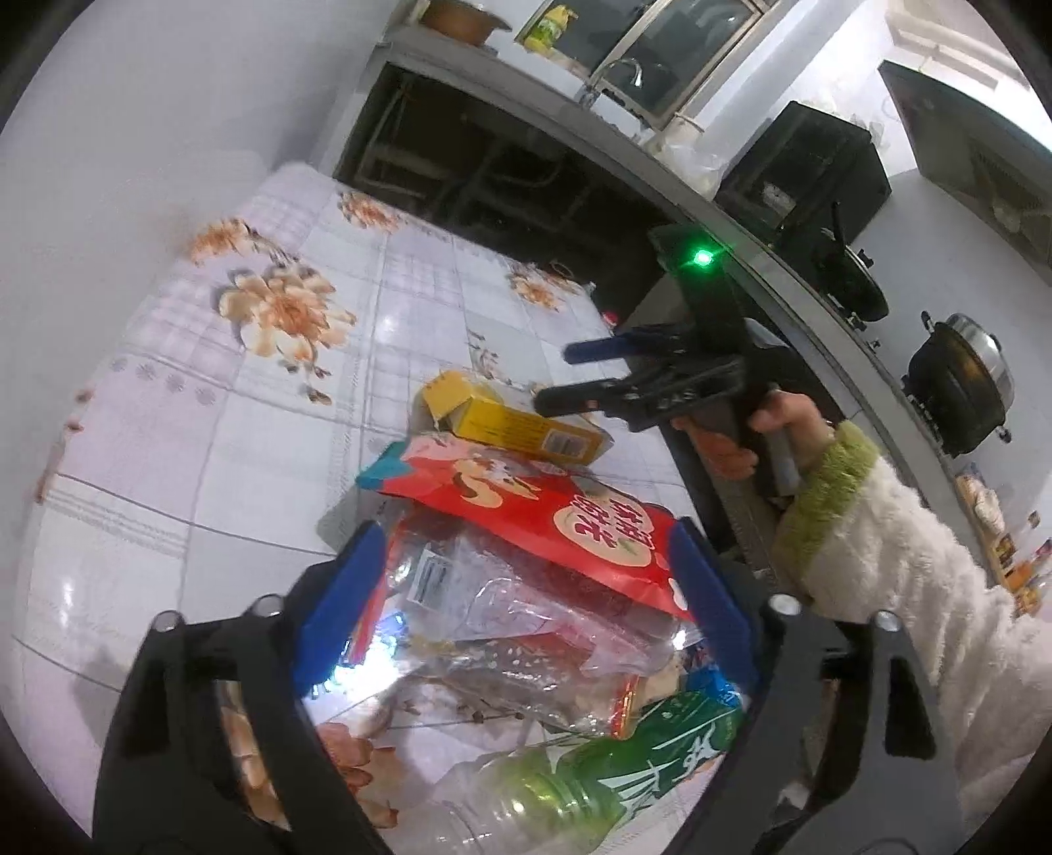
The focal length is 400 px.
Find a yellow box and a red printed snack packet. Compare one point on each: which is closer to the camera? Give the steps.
Yellow box: pixel (484, 411), depth: about 26.3 cm
Red printed snack packet: pixel (564, 517), depth: about 19.6 cm
Compare the depths: 19.6 < 26.3
Answer: red printed snack packet
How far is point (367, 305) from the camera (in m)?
0.354
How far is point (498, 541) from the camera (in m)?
0.169
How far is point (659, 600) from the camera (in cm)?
16.3
